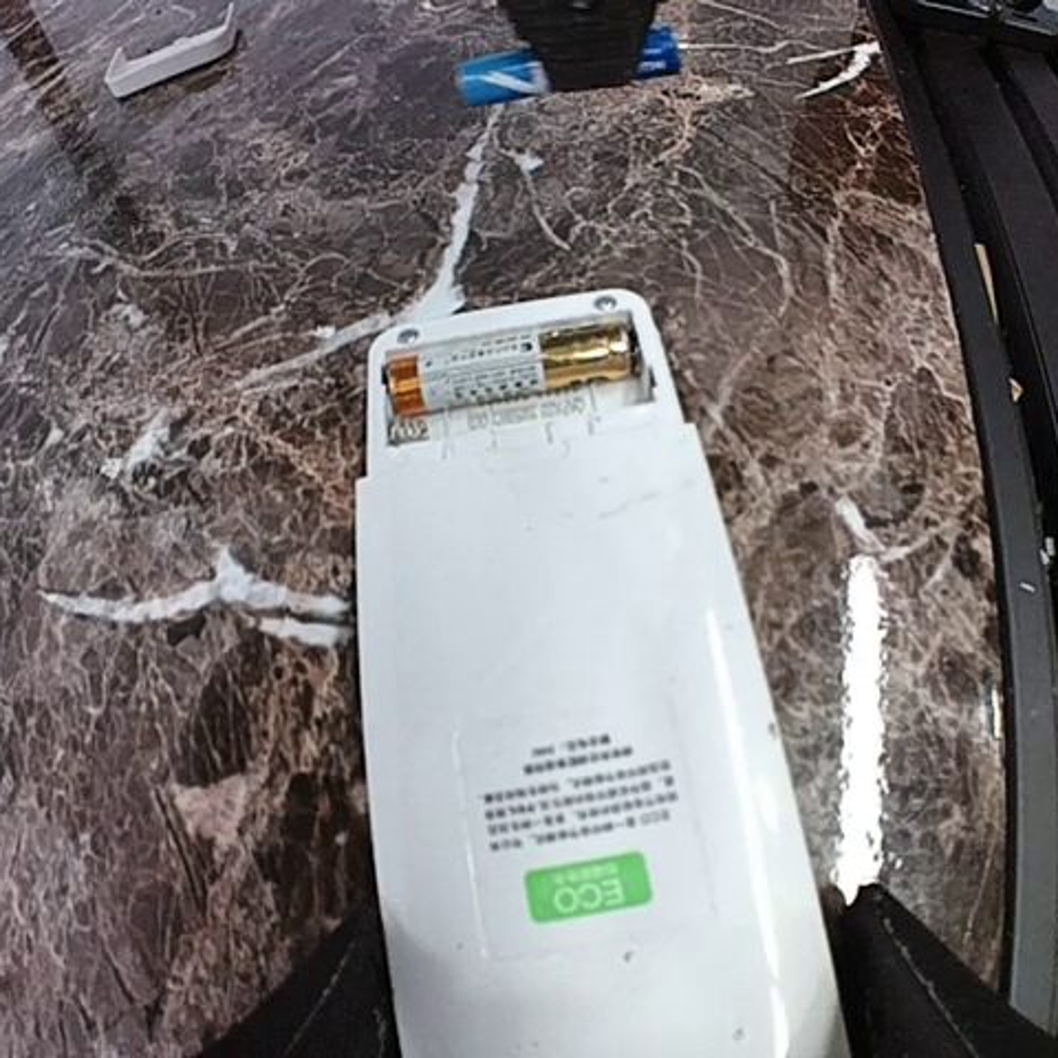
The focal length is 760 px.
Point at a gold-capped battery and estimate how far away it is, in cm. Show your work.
Location: (490, 369)
Edges: (389, 387), (633, 344)
Apparent span = √((633 − 389)² + (387 − 344)²) = 248 px
Actual span ≈ 4.3 cm
Depth = focal length × actual span ÷ apparent span = 760 × 4.3 ÷ 248 = 13.2 cm
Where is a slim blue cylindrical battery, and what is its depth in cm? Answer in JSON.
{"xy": [501, 78], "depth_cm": 12.3}
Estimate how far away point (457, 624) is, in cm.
10.1
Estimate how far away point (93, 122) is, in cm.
21.7
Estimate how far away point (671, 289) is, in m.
0.152
